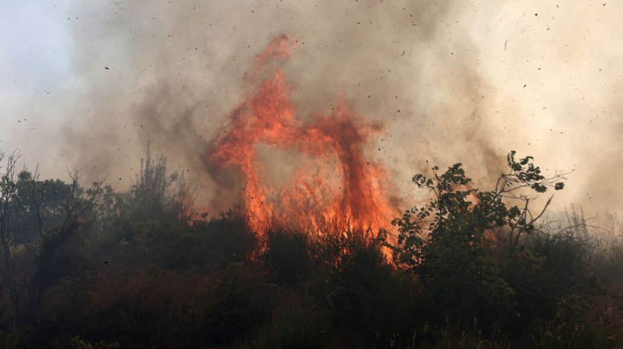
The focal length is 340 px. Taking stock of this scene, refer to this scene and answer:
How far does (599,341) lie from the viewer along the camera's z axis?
5.74 m

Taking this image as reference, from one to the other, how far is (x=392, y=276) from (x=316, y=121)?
11142mm

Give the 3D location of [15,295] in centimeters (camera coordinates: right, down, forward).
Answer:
(-1031, 423, 1174)

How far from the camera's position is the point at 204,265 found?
49.3 feet

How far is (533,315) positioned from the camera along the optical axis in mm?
8278

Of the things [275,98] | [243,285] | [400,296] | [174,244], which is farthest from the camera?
[275,98]

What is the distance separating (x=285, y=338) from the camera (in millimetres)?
6434

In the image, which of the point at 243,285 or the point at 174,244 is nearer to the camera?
the point at 243,285

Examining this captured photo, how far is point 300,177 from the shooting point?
18.9 meters

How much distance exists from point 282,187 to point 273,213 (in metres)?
3.41

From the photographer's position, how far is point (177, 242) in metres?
16.0

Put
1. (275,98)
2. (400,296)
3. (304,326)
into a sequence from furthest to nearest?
1. (275,98)
2. (400,296)
3. (304,326)

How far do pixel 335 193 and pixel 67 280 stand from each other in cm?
1187

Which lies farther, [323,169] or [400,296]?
[323,169]

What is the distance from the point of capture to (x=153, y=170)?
28.4 m

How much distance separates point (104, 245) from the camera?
707 inches

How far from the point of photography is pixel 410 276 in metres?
9.05

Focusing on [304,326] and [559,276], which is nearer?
[304,326]

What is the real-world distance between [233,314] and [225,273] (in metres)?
1.50

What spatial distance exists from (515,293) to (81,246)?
16.8 metres

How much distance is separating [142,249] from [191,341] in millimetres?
9220

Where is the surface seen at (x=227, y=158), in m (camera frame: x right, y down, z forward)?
(-5.20, -1.01, 20.90)

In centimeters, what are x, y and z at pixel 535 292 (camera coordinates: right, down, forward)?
(576, 305, 864)
